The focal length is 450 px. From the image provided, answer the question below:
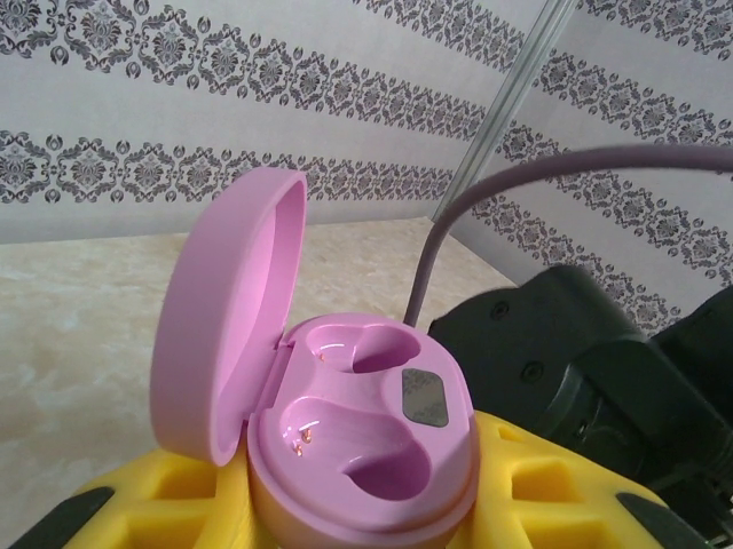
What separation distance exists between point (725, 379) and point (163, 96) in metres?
0.492

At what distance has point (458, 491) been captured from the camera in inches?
2.67

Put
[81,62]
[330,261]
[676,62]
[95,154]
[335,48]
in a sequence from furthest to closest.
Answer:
[676,62]
[330,261]
[335,48]
[95,154]
[81,62]

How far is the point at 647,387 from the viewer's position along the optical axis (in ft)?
0.381

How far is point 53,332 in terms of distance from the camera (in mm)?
362

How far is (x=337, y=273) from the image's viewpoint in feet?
2.013

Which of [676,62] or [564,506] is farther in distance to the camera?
[676,62]

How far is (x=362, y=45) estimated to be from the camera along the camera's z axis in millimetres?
578

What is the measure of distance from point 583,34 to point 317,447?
0.911 metres

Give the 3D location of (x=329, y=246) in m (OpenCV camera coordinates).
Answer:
(-0.044, -0.047, 0.669)

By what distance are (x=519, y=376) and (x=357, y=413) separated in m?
0.061

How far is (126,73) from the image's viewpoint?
41.7 cm

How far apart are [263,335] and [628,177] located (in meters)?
0.824

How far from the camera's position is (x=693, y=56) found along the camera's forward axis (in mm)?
671

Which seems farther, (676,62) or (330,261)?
(676,62)

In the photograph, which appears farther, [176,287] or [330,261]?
[330,261]

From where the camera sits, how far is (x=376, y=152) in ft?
2.381

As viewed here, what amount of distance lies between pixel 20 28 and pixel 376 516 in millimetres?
454

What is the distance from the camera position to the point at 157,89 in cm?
44.4

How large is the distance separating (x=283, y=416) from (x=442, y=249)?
0.771 meters

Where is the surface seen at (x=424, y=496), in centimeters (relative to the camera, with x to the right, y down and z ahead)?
(1.0, 3.2, 6.6)

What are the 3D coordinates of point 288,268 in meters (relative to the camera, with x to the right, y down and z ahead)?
(-0.017, -0.002, 0.105)

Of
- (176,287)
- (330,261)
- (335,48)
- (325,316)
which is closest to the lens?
(176,287)
